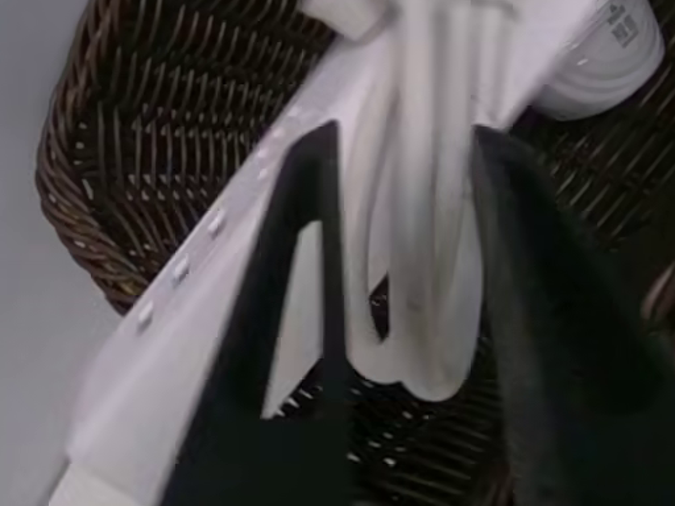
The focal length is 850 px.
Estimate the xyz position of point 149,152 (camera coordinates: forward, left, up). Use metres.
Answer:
(0.296, 0.066, 0.036)

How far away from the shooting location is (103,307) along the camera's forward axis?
0.388m

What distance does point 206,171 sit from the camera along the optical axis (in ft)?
1.007

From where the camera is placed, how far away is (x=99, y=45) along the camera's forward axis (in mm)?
268

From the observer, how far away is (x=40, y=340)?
1.231 feet

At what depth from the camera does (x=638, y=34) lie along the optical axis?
0.821 ft

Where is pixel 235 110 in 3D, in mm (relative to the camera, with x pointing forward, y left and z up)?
(316, 38, 54)

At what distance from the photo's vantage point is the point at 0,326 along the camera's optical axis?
35.3 cm

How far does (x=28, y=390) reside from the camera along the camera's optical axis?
0.390m

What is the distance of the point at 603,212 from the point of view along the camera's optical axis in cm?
27.4

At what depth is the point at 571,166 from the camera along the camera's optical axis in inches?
10.98
